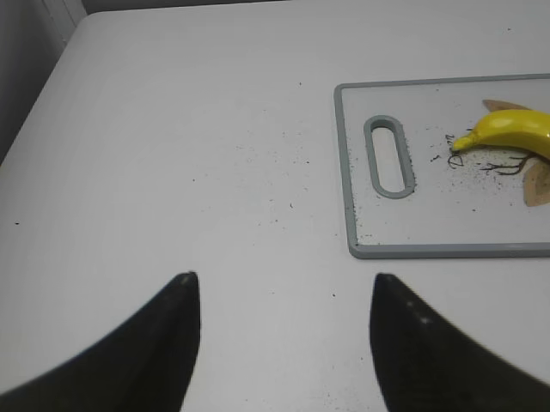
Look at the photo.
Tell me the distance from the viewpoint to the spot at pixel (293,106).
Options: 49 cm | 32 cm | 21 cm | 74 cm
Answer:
49 cm
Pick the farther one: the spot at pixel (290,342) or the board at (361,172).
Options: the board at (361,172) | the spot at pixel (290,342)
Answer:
the board at (361,172)
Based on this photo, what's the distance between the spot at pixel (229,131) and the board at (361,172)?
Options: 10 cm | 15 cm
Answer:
15 cm
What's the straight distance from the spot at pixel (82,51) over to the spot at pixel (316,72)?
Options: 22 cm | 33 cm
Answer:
33 cm
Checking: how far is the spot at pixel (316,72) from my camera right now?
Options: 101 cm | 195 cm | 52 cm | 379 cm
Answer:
52 cm
